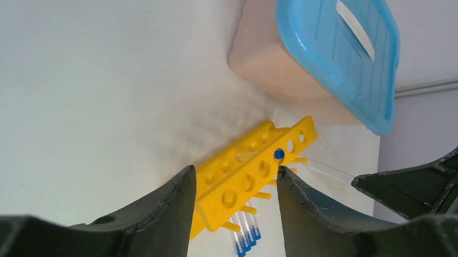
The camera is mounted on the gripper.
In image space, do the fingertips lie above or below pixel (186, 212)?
Above.

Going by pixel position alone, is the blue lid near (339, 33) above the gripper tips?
Yes.

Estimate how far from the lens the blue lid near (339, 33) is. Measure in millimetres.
339 millimeters.

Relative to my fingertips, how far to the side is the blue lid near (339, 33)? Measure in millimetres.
Right 137 millimeters.

